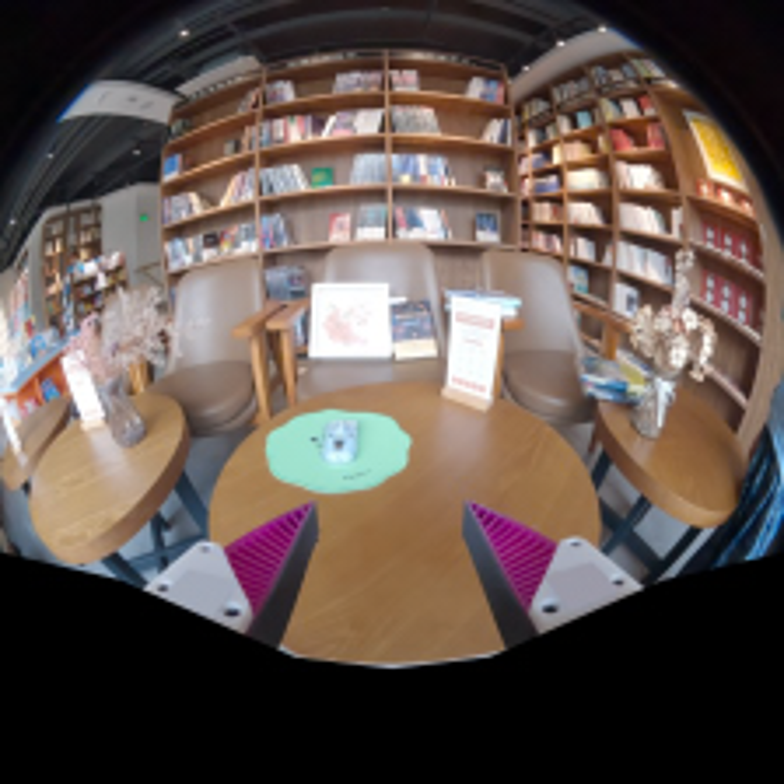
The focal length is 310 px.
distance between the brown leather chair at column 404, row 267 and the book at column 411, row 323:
9.8 inches
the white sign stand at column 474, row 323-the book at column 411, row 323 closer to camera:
The white sign stand
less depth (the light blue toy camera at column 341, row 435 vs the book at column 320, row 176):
The light blue toy camera
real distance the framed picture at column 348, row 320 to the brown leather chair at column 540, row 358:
29.9 inches
